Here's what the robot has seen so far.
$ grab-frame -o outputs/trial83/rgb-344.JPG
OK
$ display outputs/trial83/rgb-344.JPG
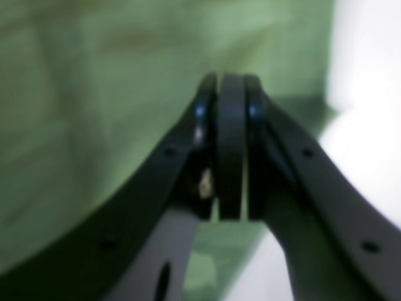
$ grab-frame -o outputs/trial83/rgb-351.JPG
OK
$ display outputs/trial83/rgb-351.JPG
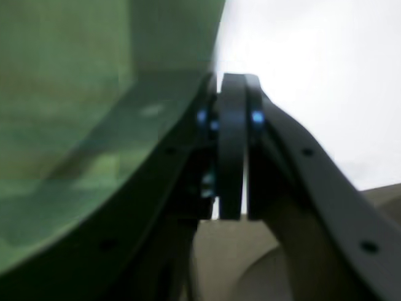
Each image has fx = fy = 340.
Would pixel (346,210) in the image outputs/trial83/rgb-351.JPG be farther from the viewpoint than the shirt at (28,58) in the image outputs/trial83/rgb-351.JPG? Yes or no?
No
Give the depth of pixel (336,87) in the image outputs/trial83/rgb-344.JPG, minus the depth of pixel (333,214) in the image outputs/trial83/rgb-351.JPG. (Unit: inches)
3.8
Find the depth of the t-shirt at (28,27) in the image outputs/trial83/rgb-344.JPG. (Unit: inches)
6.6
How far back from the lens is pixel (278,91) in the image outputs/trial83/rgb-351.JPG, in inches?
5.5
